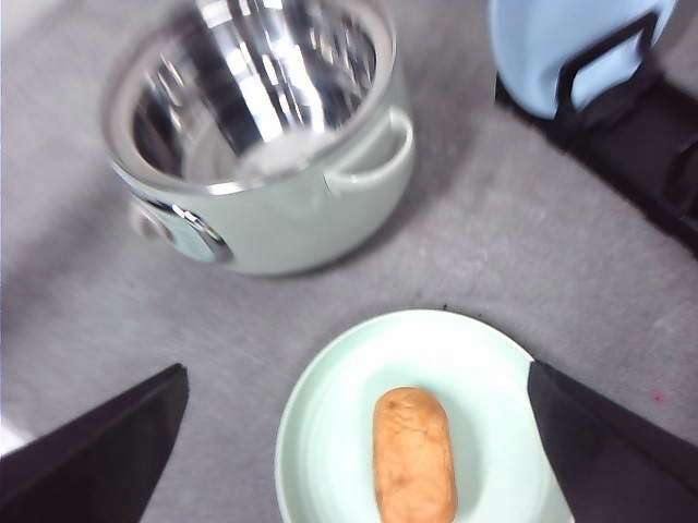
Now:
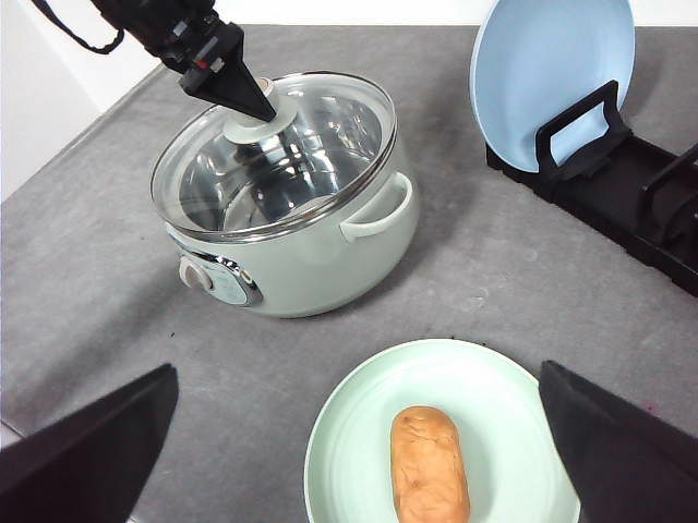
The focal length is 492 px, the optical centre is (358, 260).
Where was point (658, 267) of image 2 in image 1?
[678, 239]
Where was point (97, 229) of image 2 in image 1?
[43, 153]
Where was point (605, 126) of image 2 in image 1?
[634, 67]
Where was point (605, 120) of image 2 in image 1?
[635, 59]
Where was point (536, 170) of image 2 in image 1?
[552, 115]
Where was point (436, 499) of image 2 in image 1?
[422, 498]
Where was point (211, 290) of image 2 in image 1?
[171, 243]
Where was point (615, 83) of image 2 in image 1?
[654, 15]
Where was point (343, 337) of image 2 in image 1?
[323, 298]
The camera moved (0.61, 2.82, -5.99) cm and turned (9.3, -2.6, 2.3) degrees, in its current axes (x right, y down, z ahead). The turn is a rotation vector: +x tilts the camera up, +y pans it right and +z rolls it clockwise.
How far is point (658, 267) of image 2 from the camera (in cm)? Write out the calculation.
Same point in image 1: (678, 239)
Lens distortion: small
With the camera's turn undone = (678, 239) rotated by (-9.3, 2.6, -2.3) degrees = (713, 306)
Shift in x = 713 - 658 = 55 px
Pixels from centre = 713 - 358 = 355 px
Depth = (focal length × move right - pixels from centre × move ahead) / shift = (492 × 0.61 - 355 × (-5.99)) / 55 = (300.12 - (-2126.45)) / 55 = 2426.57 / 55 = 44.1 cm
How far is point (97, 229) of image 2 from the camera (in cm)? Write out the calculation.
Same point in image 1: (43, 153)
Lens distortion: small
With the camera's turn undone = (43, 153) rotated by (-9.3, 2.6, -2.3) degrees = (77, 248)
Shift in x = 77 - 97 = -20 px
Pixels from centre = 77 - 358 = -281 px
Depth = (focal length × move right - pixels from centre × move ahead) / shift = (492 × 0.61 - (-281) × (-5.99)) / (-20) = (300.12 - 1683.19) / (-20) = -1383.07 / (-20) = 69.2 cm
